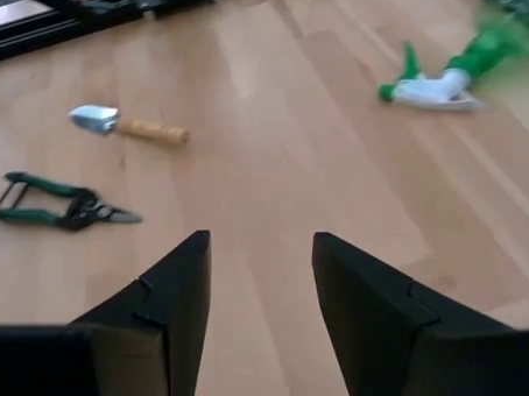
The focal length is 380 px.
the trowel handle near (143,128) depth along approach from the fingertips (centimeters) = 30.3
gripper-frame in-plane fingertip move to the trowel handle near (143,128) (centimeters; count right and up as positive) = [-10.5, -3.0]
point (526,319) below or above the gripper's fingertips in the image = below
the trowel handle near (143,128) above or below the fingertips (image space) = above
